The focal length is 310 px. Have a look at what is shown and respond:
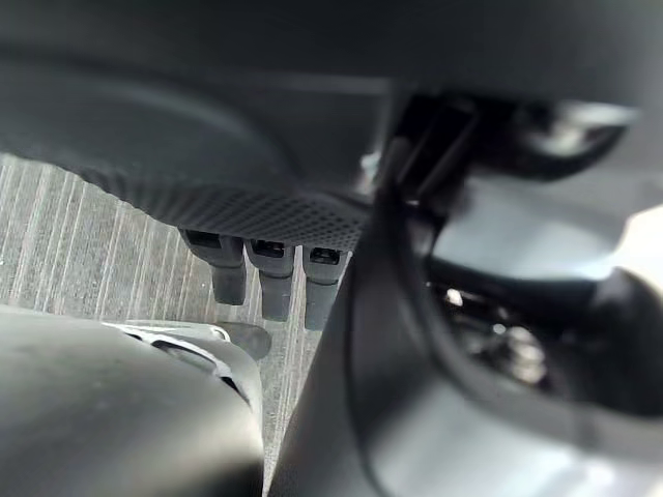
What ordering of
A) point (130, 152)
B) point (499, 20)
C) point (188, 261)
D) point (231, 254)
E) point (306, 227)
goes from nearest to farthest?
point (499, 20) → point (130, 152) → point (306, 227) → point (231, 254) → point (188, 261)

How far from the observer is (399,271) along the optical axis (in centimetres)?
5.5

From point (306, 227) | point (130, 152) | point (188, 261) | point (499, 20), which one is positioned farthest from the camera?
point (188, 261)

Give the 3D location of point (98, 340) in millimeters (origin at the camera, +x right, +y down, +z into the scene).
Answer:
(-108, 35, 137)

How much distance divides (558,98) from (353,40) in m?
0.030

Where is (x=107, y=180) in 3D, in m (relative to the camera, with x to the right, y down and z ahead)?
(-0.054, -0.018, 0.071)

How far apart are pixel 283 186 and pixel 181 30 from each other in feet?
0.101

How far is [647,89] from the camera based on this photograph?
4.2 centimetres

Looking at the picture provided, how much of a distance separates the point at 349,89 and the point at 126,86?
0.036 meters

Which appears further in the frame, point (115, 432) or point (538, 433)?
point (115, 432)

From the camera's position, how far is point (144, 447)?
0.105m

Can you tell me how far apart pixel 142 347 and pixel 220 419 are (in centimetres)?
4.7

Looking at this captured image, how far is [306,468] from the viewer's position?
2.53 inches

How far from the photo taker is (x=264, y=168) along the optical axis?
2.49 inches

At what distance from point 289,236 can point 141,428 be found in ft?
0.295

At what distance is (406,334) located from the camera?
0.051 m

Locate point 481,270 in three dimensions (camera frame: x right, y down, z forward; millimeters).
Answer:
(24, 2, 57)

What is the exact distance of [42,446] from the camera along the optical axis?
8.4 cm

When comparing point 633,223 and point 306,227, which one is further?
point 306,227

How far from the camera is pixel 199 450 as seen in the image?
12.4 cm

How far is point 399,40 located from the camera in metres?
0.042

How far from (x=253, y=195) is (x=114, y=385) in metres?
0.104

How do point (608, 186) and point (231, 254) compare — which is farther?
point (231, 254)
